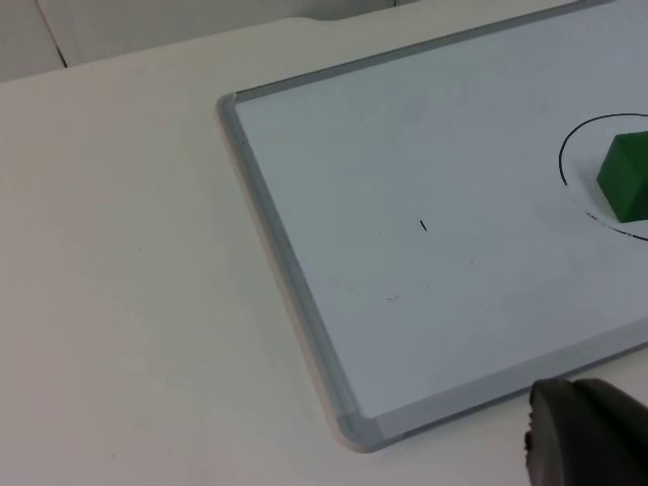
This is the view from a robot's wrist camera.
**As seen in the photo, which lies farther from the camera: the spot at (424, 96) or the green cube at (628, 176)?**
The spot at (424, 96).

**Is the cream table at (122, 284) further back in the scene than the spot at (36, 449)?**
Yes.

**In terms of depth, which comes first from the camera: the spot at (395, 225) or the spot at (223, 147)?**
The spot at (395, 225).

